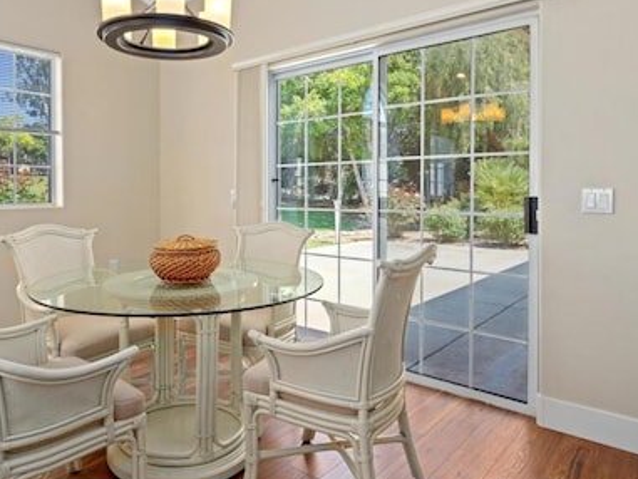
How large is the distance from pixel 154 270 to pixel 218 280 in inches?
12.0

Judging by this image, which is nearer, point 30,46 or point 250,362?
point 250,362

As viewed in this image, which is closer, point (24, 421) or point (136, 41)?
point (24, 421)

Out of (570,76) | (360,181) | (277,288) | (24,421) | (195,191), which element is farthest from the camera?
(195,191)

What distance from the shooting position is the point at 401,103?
318cm

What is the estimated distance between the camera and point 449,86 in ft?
9.84

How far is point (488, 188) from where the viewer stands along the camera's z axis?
9.62 ft

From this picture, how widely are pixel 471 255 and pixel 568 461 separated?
3.58 ft

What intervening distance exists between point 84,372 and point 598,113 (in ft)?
8.24

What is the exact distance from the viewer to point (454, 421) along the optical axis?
9.09 feet

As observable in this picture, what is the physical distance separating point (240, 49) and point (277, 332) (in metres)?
2.38

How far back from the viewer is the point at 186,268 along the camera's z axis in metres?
2.12

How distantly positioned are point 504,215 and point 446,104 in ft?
2.39

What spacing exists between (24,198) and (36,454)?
276cm

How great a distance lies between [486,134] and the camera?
291cm

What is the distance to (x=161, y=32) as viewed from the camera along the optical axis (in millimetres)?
2261

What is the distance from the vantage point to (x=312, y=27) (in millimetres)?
3452

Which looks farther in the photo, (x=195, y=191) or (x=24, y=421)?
(x=195, y=191)

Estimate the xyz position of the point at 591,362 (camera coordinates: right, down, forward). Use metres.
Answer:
(1.30, 0.59, 2.65)

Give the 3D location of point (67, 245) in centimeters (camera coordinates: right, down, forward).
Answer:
(-153, 4, 283)

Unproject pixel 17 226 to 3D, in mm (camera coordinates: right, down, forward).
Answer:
(-2308, -92, 3512)

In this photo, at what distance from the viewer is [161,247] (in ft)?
7.02

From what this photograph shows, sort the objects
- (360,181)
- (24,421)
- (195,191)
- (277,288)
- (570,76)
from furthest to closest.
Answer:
(195,191) → (360,181) → (570,76) → (277,288) → (24,421)
